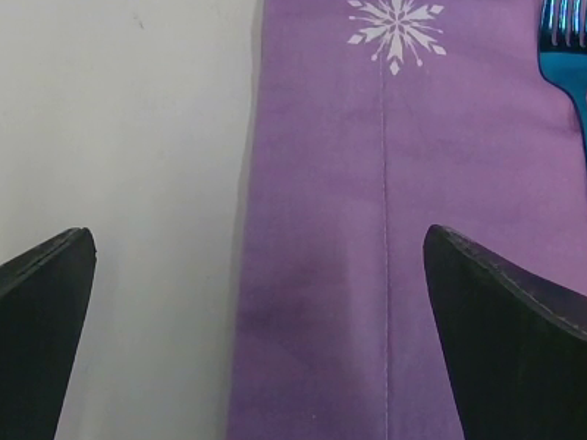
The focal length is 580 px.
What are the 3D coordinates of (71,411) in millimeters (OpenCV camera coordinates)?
(-68, 58, 175)

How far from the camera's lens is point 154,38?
0.731 feet

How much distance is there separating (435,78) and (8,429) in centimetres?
18.5

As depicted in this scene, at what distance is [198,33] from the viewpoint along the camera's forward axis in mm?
225

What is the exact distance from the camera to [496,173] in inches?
8.27

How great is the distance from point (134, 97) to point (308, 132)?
0.224ft

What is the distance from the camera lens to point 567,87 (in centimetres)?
22.5

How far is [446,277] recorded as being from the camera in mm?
136

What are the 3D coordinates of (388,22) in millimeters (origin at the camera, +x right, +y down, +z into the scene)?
(38, -80, 229)

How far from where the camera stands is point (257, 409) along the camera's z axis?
17.8cm

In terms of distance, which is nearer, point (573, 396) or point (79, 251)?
point (573, 396)

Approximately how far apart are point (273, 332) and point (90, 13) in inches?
5.85

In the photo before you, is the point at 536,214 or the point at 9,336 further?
the point at 536,214

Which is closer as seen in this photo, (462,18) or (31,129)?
(31,129)

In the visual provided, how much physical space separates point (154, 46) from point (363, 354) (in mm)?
140

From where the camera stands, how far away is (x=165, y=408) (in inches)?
6.96

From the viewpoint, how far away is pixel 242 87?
0.713ft

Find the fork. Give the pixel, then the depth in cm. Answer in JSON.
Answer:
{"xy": [581, 110], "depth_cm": 22.2}
